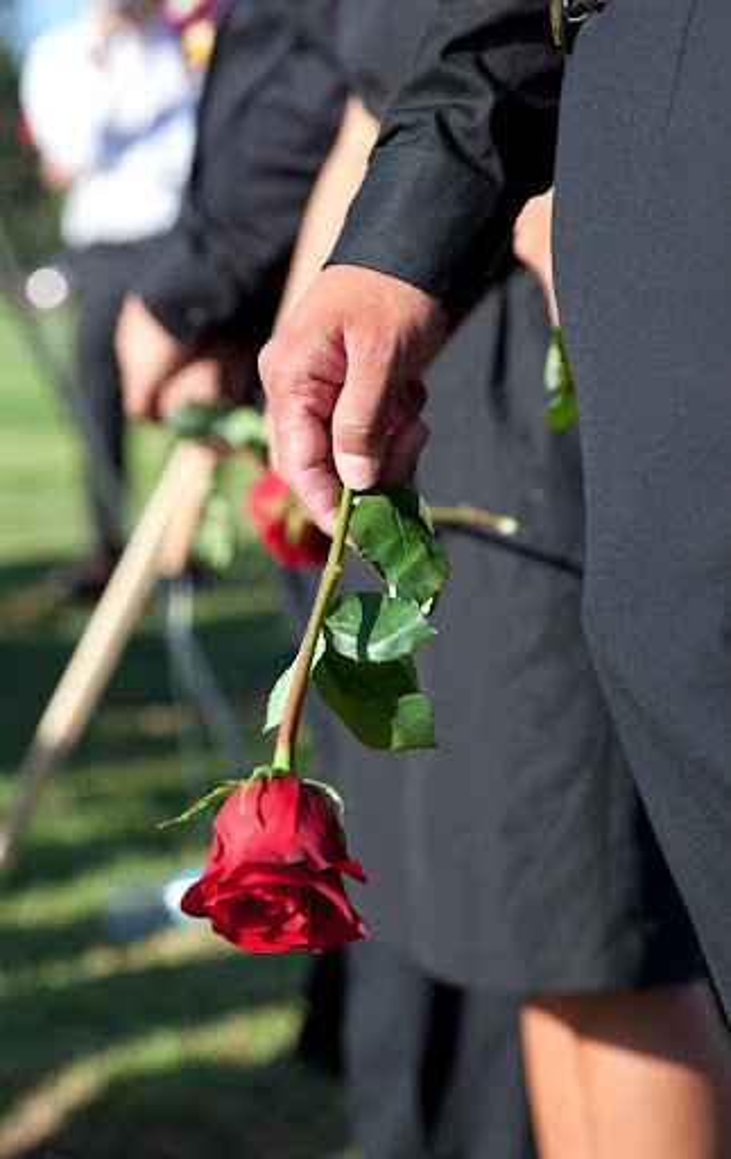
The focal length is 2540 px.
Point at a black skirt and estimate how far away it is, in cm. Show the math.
Location: (510, 714)
Opposite edges: (489, 293), (523, 992)
Apparent size = sqrt((523 - 489)^2 + (992 - 293)^2) = 700 px
Actual size ≈ 49.3 cm
Depth = focal length * actual size / apparent size = 2540 * 49.3 / 700 = 178.9 cm
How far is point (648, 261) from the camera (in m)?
1.290
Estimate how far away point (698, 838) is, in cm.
130.8
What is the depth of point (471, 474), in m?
1.800
